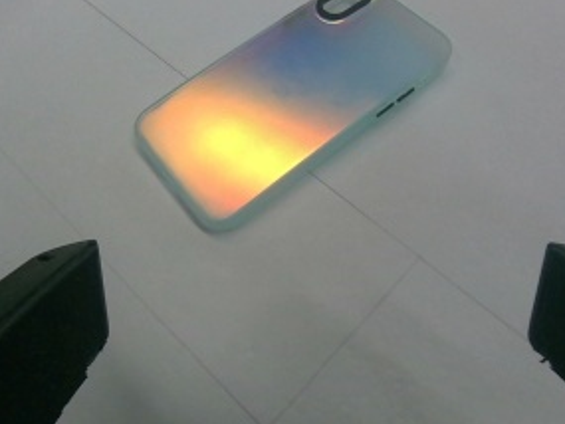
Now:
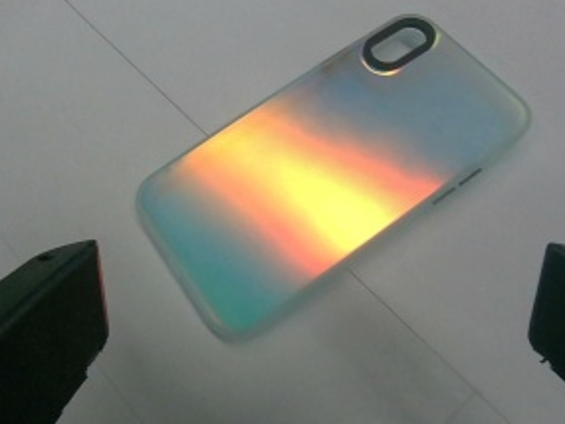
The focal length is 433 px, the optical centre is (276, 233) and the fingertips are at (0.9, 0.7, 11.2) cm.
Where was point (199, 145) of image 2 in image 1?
[182, 86]
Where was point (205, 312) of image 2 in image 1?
[195, 211]
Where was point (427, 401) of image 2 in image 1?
[380, 267]
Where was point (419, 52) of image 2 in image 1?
[361, 4]
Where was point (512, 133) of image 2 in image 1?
[437, 62]
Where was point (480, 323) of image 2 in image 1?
[420, 207]
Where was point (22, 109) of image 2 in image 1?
[35, 72]
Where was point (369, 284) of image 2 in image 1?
[330, 184]
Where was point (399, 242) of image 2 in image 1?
[352, 150]
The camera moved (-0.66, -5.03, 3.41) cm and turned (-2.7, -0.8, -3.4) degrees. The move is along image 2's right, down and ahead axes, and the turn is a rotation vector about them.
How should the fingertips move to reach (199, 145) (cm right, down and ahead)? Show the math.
In image 1: (182, 86)
Lens distortion: small
With the camera's turn undone = (182, 86) rotated by (2.7, 0.8, 3.4) degrees = (196, 58)
Parallax in y = 58 - 145 = -87 px
Pixels from centre = 58 - 233 = -175 px
Depth = (focal length * move down - pixels from centre * move ahead) / parallax = (433 * (-5.03) - (-175) * 3.41) / (-87) = (-2177.99 - (-596.75)) / (-87) = -1581.24 / (-87) = 18.2 cm
Right of the camera = (x - centre x) * depth / focal length = (199 - 276) * 18.2 / 433 = -3.2 cm
Down from the camera = (y - centre y) * depth / focal length = (145 - 233) * 18.2 / 433 = -3.7 cm
Offset = (right, down, depth) - fingertips = (-3.2, -3.7, 18.2) - (0.9, 0.7, 11.2) = (-4.1, -4.4, 7.0) cm
Between the fingers? no
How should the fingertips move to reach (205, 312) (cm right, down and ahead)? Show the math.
In image 1: (195, 211)
Lens distortion: small
With the camera's turn undone = (195, 211) rotated by (2.7, 0.8, 3.4) degrees = (203, 186)
Parallax in y = 186 - 312 = -126 px
Pixels from centre = 186 - 233 = -47 px
Depth = (focal length * move down - pixels from centre * move ahead) / parallax = (433 * (-5.03) - (-47) * 3.41) / (-126) = (-2177.99 - (-160.27)) / (-126) = -2017.72 / (-126) = 16.0 cm
Right of the camera = (x - centre x) * depth / focal length = (205 - 276) * 16.0 / 433 = -2.6 cm
Down from the camera = (y - centre y) * depth / focal length = (312 - 233) * 16.0 / 433 = 2.9 cm
Offset = (right, down, depth) - fingertips = (-2.6, 2.9, 16.0) - (0.9, 0.7, 11.2) = (-3.5, 2.2, 4.8) cm
Between the fingers? no
